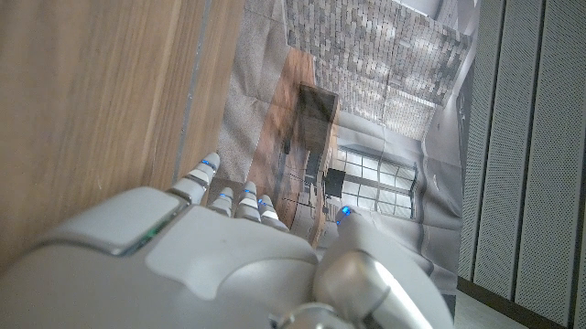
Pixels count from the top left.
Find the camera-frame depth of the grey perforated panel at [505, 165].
47.2 inches
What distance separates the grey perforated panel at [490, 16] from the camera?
56.8 inches
